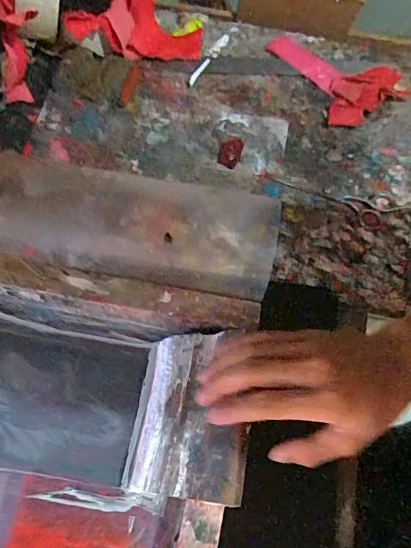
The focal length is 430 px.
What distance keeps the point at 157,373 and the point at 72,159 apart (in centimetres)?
29.7

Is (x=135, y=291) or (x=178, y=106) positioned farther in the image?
(x=178, y=106)

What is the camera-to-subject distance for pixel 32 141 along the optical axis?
1.826 ft

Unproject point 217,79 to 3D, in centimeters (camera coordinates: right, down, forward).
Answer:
(1.1, -24.0, 62.9)

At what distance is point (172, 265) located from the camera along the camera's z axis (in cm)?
41.5

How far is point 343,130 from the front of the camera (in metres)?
0.598

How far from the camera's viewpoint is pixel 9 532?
0.328 m

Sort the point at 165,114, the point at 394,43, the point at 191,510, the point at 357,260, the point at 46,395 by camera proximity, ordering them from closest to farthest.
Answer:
the point at 191,510 < the point at 46,395 < the point at 357,260 < the point at 165,114 < the point at 394,43

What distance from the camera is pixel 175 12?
0.675 m

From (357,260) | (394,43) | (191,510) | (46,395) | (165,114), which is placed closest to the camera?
(191,510)

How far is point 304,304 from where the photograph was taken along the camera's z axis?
0.480 metres

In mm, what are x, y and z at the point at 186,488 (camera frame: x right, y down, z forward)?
(-15, 172, 317)

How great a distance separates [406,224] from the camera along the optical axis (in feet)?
1.746

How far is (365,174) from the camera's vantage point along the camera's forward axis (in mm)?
564

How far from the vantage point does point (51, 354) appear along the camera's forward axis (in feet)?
1.358

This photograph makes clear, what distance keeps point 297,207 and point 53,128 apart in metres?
0.314

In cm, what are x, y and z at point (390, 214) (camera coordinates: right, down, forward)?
(21.0, -5.8, 53.8)

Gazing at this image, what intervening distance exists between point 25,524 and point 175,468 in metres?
0.145

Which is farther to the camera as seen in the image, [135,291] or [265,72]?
[265,72]

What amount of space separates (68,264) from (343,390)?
0.278 metres

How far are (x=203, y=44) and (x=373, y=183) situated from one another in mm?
298

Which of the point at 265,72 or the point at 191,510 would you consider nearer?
the point at 191,510

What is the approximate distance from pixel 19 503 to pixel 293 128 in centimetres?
52.9
